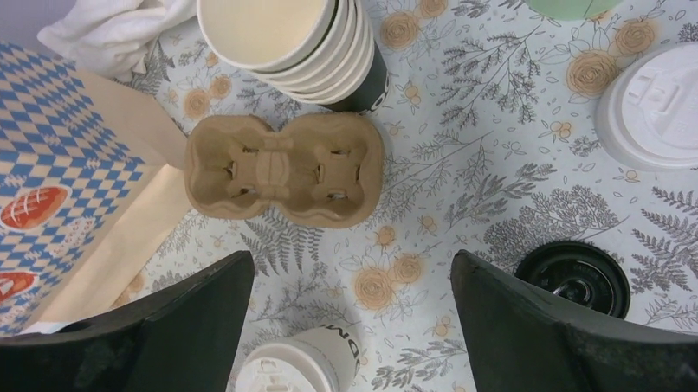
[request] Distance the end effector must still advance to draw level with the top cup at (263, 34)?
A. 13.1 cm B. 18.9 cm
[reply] A
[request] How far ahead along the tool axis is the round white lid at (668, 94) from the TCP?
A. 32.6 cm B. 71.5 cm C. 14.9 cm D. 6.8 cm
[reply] C
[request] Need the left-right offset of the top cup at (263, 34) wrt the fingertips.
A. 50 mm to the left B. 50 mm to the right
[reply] A
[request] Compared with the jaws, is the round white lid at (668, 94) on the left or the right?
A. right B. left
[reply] A
